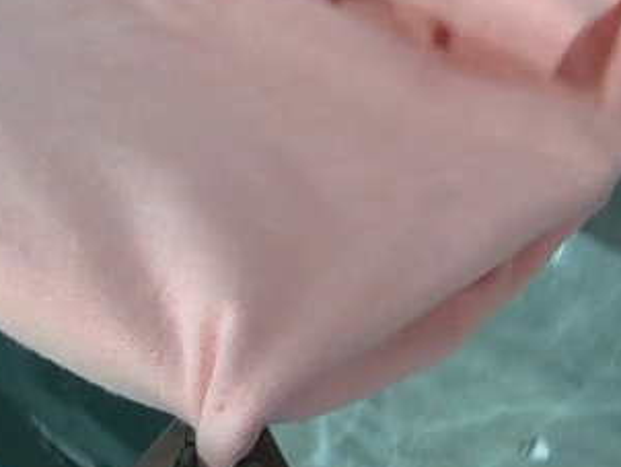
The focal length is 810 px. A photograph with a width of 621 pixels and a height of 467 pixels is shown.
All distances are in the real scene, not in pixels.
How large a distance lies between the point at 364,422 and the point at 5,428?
23.8 centimetres

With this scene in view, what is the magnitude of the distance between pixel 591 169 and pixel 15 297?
0.155 metres

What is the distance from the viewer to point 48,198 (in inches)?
6.25

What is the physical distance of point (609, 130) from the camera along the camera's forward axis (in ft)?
0.801

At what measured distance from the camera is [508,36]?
0.256 m

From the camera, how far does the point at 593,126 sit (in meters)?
0.242

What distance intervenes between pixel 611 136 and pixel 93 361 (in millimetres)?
168

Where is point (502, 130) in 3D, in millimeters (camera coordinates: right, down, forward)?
(53, -28, 233)

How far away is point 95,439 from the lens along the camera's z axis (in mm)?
408

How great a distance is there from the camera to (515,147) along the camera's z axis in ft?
0.748

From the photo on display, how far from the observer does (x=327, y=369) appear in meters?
0.137

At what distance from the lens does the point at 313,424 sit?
1.107 ft

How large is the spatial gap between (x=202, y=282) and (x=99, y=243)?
24 millimetres

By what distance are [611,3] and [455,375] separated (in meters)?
0.133

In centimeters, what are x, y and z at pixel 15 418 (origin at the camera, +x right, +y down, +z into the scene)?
(-16.9, 10.5, 44.1)

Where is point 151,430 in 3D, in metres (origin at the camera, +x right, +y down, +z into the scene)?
(-0.079, 0.098, 0.388)

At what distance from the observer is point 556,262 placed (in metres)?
0.274

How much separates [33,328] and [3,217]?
0.025 metres
